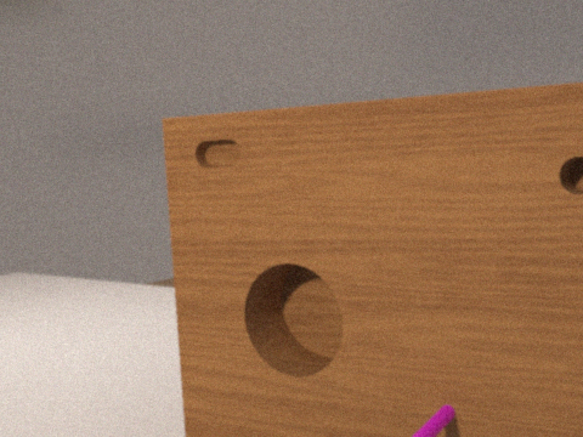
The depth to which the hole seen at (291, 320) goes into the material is 28 mm.
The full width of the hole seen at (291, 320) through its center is 45 mm.
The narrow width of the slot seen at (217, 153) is 11 mm.
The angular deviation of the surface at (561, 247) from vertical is 0°.
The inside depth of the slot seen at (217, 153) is 6 mm.
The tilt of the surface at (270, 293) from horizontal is 73°.
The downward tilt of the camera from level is 5°.
